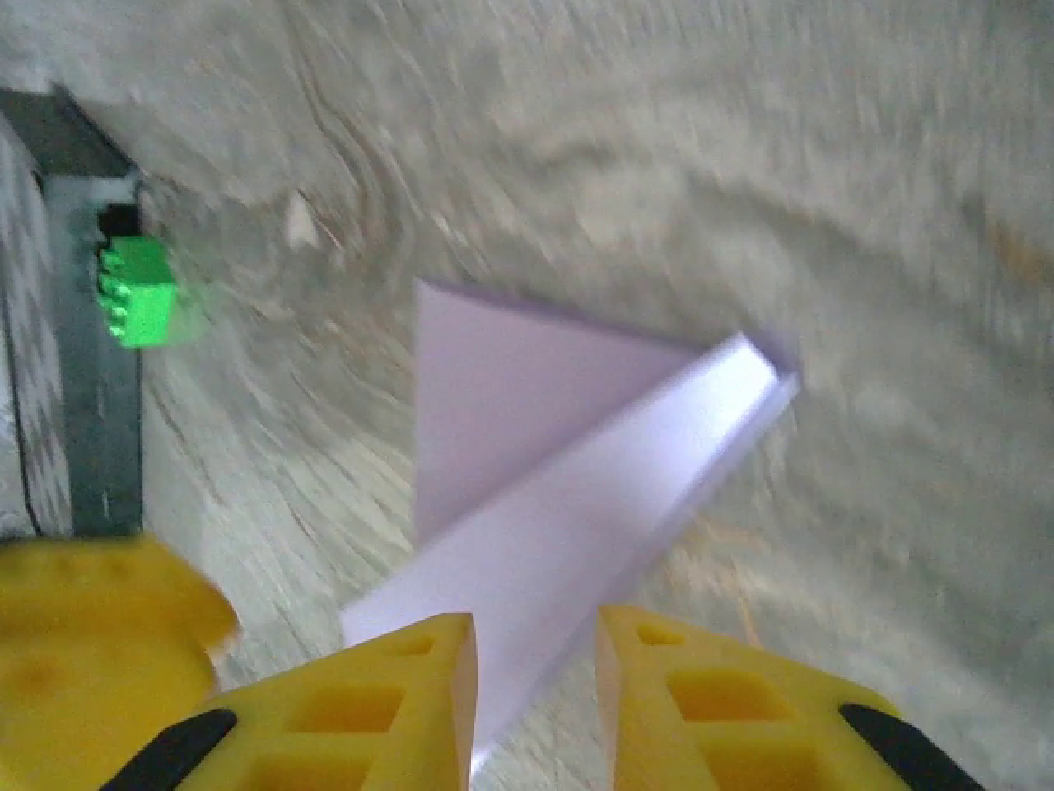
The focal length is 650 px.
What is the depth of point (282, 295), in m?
0.230
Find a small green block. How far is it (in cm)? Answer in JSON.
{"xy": [137, 284], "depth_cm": 30.5}
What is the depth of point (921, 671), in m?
0.095
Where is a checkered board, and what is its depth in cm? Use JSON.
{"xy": [27, 259], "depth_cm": 36.8}
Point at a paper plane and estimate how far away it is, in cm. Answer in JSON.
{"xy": [577, 437], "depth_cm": 13.2}
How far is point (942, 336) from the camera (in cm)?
8.7
